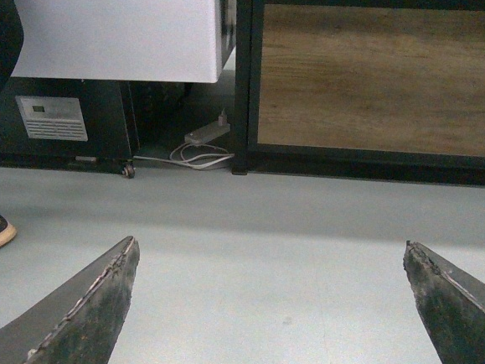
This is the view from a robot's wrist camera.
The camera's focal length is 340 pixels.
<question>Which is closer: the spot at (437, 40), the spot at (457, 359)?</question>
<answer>the spot at (457, 359)</answer>
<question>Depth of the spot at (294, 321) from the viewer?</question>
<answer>69.5 centimeters</answer>
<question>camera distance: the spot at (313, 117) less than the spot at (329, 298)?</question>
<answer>no</answer>
